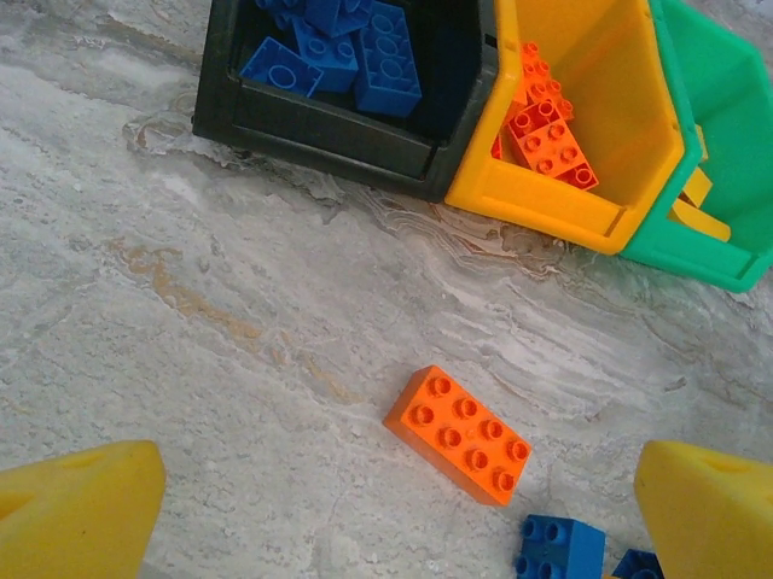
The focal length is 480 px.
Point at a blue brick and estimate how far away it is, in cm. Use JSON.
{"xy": [562, 548], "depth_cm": 20.4}
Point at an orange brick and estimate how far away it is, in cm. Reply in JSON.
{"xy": [436, 416], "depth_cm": 20.4}
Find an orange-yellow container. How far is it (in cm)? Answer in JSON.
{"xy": [597, 42], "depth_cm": 32.0}
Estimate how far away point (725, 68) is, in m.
0.352
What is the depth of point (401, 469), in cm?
21.4
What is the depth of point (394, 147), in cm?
22.2
